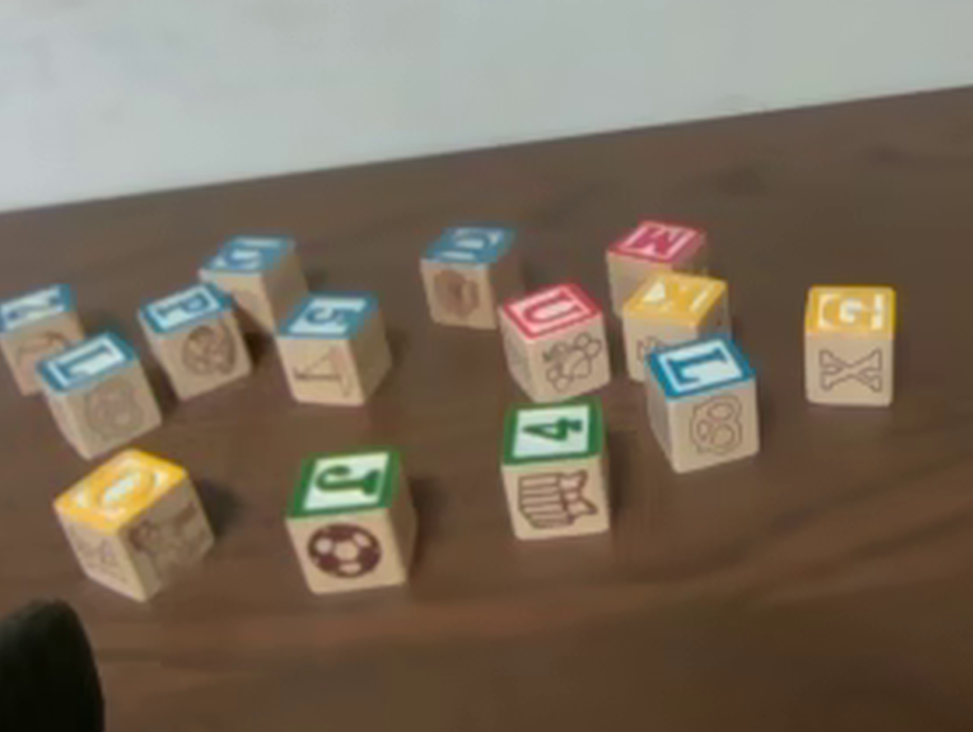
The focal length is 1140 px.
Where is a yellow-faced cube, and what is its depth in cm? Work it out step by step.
Pixel: (848, 309)
Edge pixels: (852, 288), (852, 404)
Size in pixels = 404 - 288 = 116 px
Real size ≈ 4.0 cm
Depth = focal length × real size / size in pixels = 1140 × 4.0 / 116 = 39.3 cm
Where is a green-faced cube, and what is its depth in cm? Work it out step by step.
Pixel: (551, 436)
Edge pixels: (549, 407), (560, 536)
Size in pixels = √((560 - 549)² + (536 - 407)²) = 129 px
Real size ≈ 4.0 cm
Depth = focal length × real size / size in pixels = 1140 × 4.0 / 129 = 35.3 cm
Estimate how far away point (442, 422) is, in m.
0.414
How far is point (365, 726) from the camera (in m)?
0.301
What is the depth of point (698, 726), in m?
0.291
